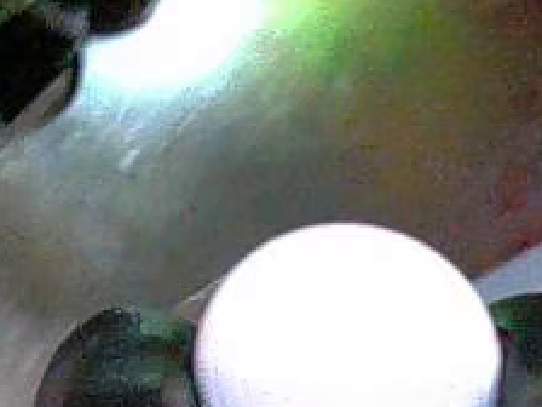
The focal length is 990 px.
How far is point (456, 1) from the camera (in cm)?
44.7
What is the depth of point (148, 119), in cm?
41.2
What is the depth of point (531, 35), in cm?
41.7
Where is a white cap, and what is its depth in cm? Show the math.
Location: (344, 374)
Opposite edges: (197, 383), (497, 383)
Size in the image = 497 - 197 = 300 px
True size ≈ 2.7 cm
Distance from the camera = focal length * true size / size in the image = 990 * 2.7 / 300 = 8.9 cm
